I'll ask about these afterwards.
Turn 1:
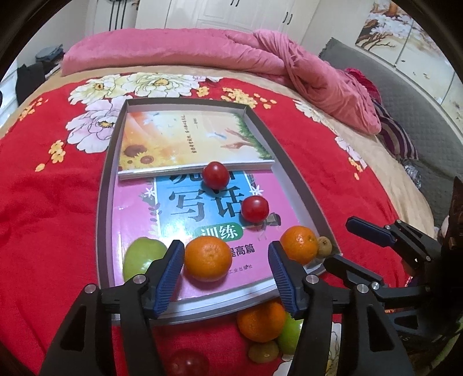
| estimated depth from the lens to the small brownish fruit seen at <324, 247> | 6.4 in |
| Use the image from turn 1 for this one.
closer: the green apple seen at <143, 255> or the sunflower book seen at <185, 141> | the green apple |
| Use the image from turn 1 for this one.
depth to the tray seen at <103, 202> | 5.2 in |
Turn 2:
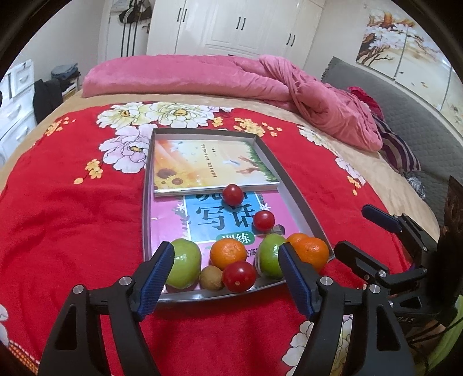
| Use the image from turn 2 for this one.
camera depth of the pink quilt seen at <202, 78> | 22.5 in |
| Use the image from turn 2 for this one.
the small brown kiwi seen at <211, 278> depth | 6.2 in |
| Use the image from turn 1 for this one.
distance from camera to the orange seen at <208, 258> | 5.0 in |
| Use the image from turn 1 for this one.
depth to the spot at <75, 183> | 5.8 in |
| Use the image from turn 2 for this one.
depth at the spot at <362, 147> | 25.2 in |
